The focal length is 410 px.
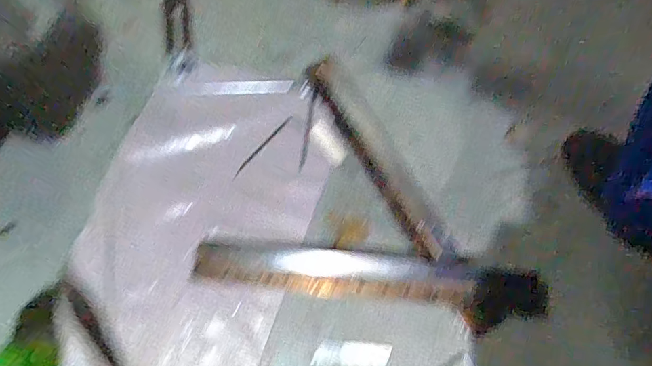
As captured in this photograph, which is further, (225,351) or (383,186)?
(383,186)

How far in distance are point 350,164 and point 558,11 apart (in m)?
0.329

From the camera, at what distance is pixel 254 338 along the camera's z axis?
541mm

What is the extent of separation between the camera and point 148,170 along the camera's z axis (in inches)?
23.19

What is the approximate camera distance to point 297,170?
1.983ft

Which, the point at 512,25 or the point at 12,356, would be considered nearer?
the point at 12,356

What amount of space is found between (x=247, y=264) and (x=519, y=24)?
485 millimetres

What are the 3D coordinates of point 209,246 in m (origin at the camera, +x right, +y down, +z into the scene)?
(-0.156, 0.085, 0.548)

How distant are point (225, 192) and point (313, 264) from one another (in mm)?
165

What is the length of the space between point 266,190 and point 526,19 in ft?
1.376

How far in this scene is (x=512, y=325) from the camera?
1.635 ft

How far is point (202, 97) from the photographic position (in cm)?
62.5

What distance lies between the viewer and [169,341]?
0.532 metres

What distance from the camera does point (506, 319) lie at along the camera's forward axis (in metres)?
0.500

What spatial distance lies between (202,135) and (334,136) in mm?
194

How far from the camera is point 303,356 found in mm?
536

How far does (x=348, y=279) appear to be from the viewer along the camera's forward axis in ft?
1.739

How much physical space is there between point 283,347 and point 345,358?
82mm

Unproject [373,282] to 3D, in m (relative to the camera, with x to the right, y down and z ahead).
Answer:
(0.061, 0.128, 0.527)

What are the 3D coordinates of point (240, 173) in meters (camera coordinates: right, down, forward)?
(-0.123, -0.013, 0.596)

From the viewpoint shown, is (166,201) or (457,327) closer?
(457,327)
